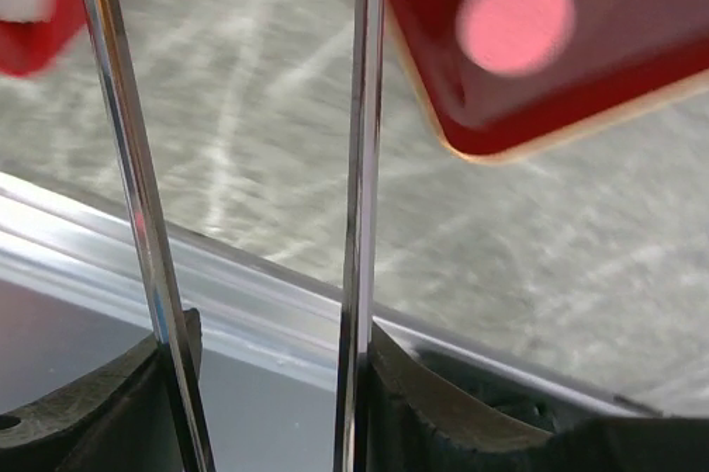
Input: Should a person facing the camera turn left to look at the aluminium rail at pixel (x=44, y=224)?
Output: No.
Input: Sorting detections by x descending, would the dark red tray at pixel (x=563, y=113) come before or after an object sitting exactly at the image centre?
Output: Before.
